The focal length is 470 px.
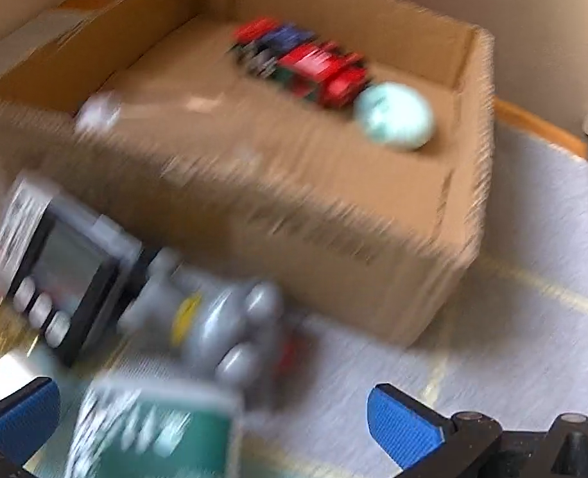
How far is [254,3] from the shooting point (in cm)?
37.3

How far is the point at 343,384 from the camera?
0.721 feet

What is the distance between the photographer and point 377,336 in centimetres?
22.9

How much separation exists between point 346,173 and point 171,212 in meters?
0.116

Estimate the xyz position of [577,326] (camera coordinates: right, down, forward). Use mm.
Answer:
(182, 50, 260)

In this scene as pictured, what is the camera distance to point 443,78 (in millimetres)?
368

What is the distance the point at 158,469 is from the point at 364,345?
0.400 ft

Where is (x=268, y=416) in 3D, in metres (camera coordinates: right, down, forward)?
(-0.010, 0.080, 0.206)

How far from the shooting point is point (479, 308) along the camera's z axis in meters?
0.258

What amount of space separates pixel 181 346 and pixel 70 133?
10.7cm

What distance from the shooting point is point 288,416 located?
0.679 feet

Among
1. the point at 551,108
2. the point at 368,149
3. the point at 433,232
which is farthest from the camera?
the point at 551,108

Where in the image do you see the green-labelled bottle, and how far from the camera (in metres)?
[155, 451], 0.151 metres

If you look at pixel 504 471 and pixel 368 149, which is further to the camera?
pixel 368 149

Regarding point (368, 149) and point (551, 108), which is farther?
point (551, 108)

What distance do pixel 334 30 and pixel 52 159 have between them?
258 millimetres

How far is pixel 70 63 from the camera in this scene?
10.48 inches

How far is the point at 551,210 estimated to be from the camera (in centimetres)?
32.0
